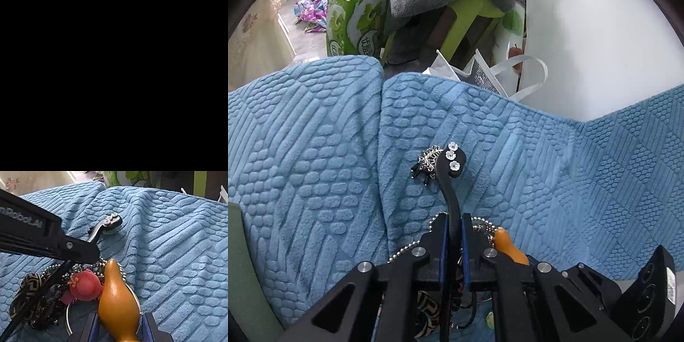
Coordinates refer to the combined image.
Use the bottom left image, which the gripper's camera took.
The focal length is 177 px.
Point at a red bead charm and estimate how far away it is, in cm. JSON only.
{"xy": [85, 286], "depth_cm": 13.0}
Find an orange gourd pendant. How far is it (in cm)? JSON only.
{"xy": [118, 302], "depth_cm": 11.3}
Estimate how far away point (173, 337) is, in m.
0.123
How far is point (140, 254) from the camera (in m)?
0.168
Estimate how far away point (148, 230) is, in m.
0.184
